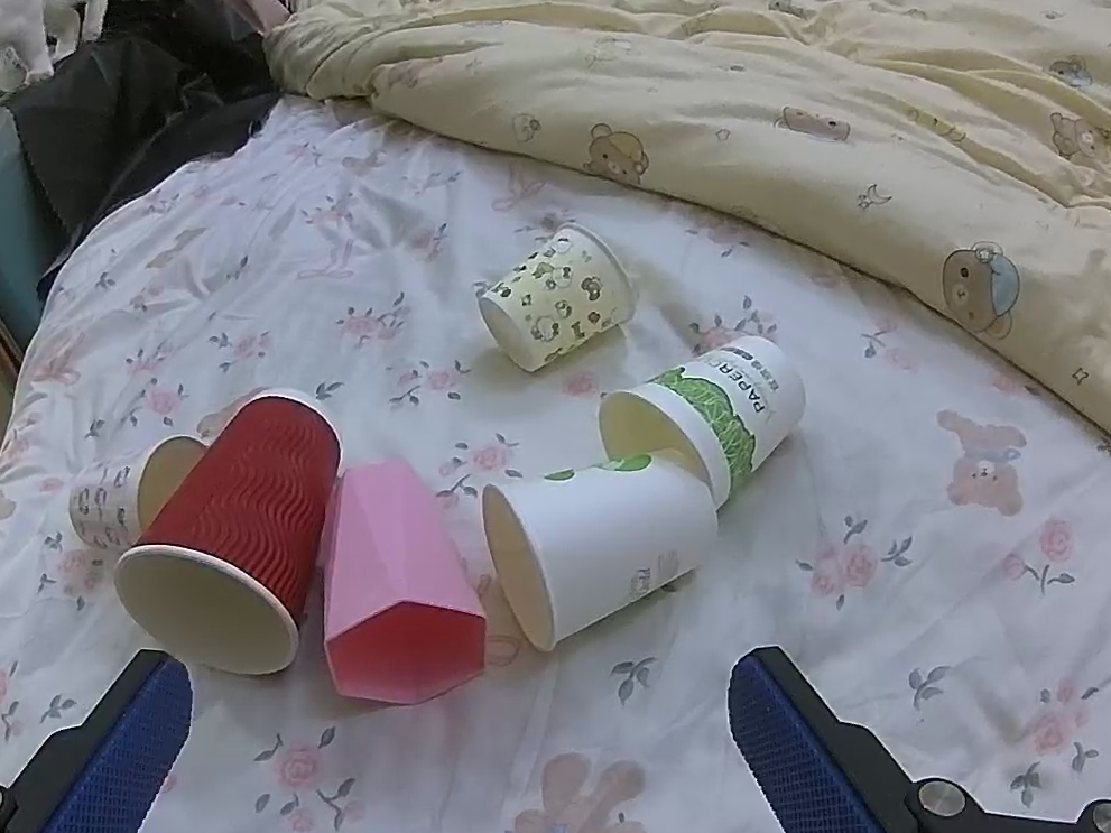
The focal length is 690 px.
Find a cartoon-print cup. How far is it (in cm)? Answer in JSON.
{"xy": [571, 292], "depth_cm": 37.3}
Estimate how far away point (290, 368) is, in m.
0.452
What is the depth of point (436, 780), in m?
0.256
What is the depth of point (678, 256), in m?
0.419
